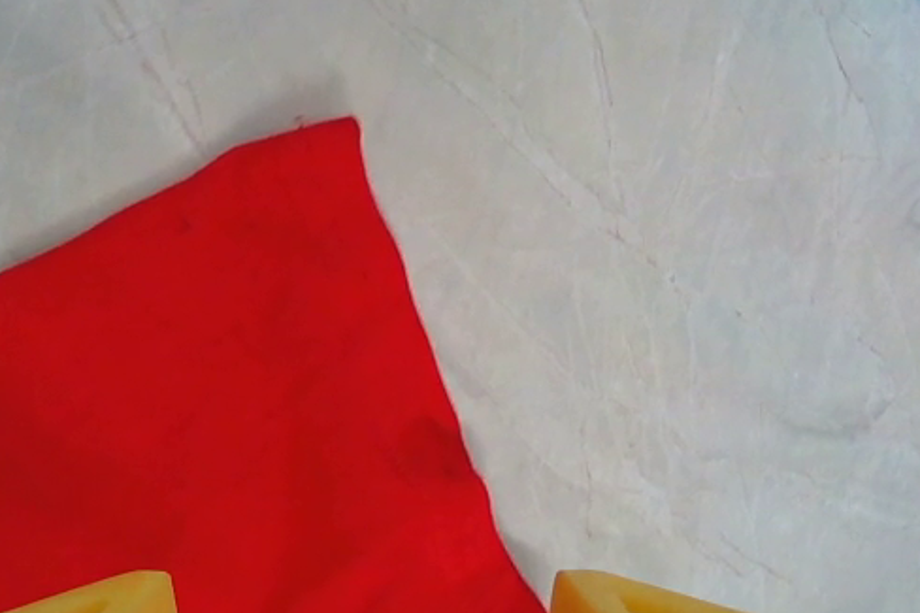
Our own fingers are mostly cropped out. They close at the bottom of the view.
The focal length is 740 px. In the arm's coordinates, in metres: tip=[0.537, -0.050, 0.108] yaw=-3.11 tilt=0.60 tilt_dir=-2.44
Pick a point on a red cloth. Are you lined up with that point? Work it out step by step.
Red cloth: pixel (198, 393)
Where the gripper would land if it went straight down: (191, 461)
Gap right in the image ≈ 0.001 m
Gap up in the image ≈ 0.015 m
Image right, in the arm's axes = (cos(yaw), sin(yaw)) = (cos(-3.11), sin(-3.11)) = (-1.000, -0.032)
Image up, in the arm's axes = (-sin(yaw), cos(yaw)) = (0.032, -1.000)
Move = gap right × image right + gap up × image up = 0.001 × (-1.000, -0.032) + 0.015 × (0.032, -1.000) = (-0.001, -0.015) m
Target = tip + move = (0.537, -0.050) + (-0.001, -0.015) = (0.536, -0.065) m
Distance to move = √((-0.001)² + (-0.015)²) = 0.015 m
Lined up (within 0.02 m)? 0.015 < 0.02, so yes
